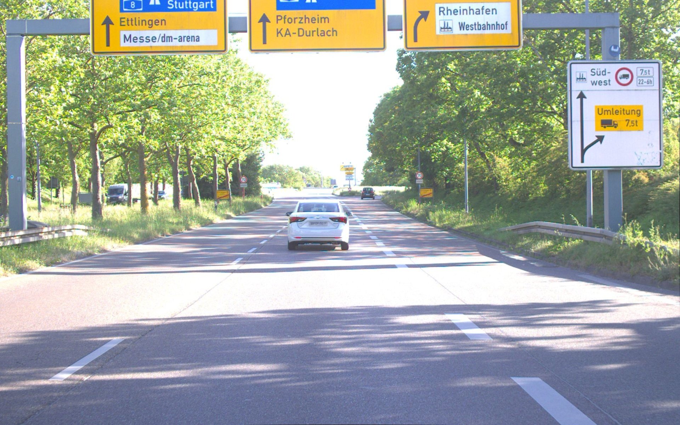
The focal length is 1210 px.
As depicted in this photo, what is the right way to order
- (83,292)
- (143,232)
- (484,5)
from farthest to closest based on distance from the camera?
(143,232), (484,5), (83,292)

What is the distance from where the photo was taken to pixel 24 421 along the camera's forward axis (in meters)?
8.30

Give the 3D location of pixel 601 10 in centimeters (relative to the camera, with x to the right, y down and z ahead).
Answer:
(845, -630, 3891)

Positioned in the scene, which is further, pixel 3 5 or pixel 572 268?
pixel 3 5

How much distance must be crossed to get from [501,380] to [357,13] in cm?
2119

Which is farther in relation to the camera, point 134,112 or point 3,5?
point 134,112

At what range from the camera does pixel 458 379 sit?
34.9 feet

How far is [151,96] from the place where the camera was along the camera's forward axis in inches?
2031

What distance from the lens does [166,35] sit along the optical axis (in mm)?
30501

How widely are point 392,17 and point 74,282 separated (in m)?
12.5

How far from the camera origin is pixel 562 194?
52524 millimetres

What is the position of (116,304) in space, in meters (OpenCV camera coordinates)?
(-3.23, 1.39, 17.70)

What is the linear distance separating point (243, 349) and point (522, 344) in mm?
3113

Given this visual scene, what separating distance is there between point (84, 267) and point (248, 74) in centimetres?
4864

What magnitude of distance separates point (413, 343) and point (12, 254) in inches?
570

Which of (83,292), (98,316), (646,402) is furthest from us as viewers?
(83,292)

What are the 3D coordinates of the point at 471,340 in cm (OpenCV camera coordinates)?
(148, 146, 1348)

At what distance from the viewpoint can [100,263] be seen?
27.9m

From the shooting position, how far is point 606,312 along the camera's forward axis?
16.9m

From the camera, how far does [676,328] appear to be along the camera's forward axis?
14875 millimetres

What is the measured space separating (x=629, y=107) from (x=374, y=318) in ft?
55.4

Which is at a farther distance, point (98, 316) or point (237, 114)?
point (237, 114)

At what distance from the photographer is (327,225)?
33.8m
